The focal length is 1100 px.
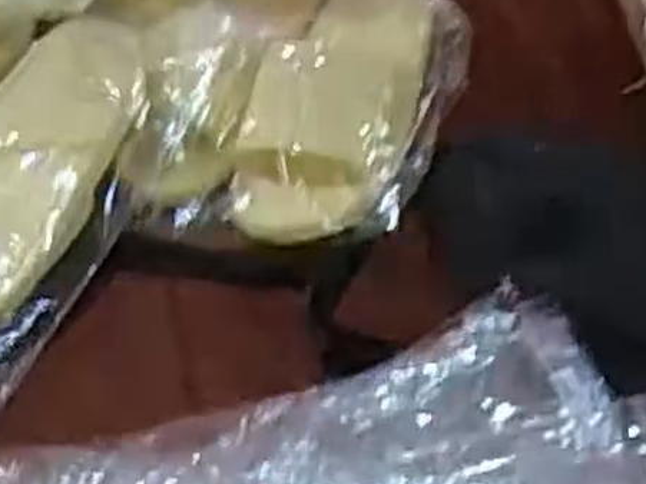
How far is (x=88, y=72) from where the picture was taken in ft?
2.445

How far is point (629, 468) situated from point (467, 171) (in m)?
0.212

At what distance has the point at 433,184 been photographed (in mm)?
715

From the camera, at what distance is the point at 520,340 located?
0.605m

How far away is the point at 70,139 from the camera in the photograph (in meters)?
0.727

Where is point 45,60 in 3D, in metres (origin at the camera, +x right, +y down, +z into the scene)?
(-0.188, -0.123, 0.748)

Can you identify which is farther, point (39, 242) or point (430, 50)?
point (430, 50)

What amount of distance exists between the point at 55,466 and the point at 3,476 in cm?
2.8

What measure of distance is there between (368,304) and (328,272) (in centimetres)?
3.4

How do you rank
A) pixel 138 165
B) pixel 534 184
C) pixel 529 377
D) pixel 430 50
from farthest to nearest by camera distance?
pixel 430 50 > pixel 138 165 > pixel 534 184 > pixel 529 377

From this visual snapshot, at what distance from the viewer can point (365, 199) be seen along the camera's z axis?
672 millimetres

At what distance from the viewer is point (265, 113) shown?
748 mm

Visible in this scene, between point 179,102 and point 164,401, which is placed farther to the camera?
point 179,102

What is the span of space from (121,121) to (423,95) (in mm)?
208

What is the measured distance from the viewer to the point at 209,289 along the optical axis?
71.7 cm

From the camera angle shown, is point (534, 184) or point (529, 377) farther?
point (534, 184)

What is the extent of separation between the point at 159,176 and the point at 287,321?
0.429 ft

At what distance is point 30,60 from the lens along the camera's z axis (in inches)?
29.44

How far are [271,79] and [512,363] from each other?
0.907ft

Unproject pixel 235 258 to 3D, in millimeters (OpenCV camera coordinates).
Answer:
(-58, 11, 727)

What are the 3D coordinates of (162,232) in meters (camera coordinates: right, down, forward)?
(-0.106, -0.006, 0.727)

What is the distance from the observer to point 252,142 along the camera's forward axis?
743mm

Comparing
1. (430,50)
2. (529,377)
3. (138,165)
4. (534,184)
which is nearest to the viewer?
(529,377)
